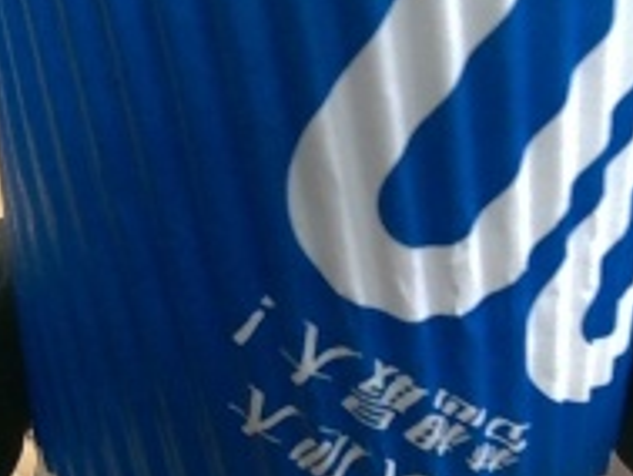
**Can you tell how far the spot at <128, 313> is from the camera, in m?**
0.054 meters

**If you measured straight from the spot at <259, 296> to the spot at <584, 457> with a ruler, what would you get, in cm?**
3.7 centimeters

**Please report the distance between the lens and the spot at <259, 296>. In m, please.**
0.051 meters

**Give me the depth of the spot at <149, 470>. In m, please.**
0.060 meters

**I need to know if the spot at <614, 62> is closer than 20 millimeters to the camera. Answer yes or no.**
no

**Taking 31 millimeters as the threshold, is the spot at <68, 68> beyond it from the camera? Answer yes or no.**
yes

